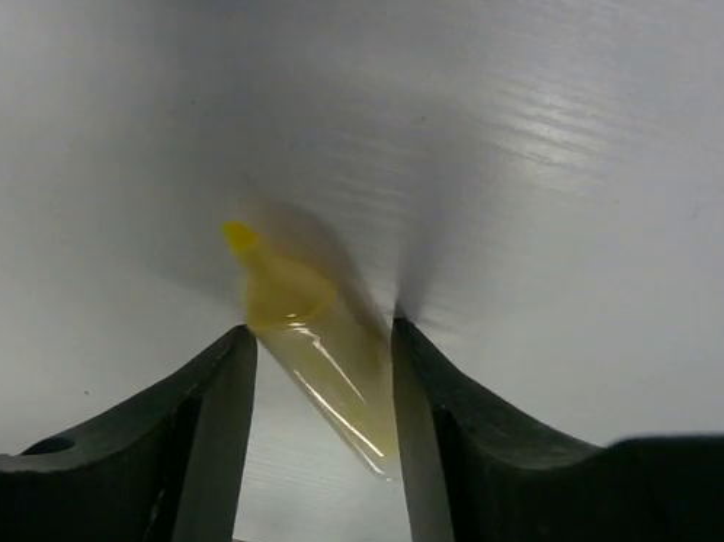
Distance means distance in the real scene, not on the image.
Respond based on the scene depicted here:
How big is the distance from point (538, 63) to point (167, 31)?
66 millimetres

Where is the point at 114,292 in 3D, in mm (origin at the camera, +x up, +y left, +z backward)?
(-6, 66, -151)

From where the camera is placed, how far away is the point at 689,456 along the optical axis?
3.4 cm

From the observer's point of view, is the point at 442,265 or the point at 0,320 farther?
the point at 0,320

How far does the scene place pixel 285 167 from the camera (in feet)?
0.390

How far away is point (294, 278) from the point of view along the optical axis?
13.7 centimetres

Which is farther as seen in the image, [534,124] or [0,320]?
[0,320]

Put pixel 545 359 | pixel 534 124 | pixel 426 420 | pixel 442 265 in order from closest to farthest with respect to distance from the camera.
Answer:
pixel 426 420 < pixel 534 124 < pixel 442 265 < pixel 545 359

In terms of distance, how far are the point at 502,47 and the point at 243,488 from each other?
19.2 cm

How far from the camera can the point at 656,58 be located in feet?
0.320

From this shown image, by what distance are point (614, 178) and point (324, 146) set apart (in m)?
0.058

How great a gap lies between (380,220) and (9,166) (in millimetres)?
84

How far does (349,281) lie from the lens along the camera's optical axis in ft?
0.452

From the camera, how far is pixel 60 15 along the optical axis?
0.327 feet

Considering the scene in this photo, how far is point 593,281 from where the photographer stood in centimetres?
13.4

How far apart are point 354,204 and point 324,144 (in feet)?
0.051

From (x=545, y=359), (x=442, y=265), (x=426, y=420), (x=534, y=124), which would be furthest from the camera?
(x=545, y=359)

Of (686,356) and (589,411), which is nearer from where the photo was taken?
(686,356)

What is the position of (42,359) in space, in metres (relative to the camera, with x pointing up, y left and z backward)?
(-0.028, 0.099, -0.175)

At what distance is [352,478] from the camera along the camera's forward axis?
0.211m

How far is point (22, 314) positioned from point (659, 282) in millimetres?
168

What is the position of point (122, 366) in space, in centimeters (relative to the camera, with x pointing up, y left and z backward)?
(-2.9, 7.3, -17.4)

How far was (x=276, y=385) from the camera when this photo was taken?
6.83 inches
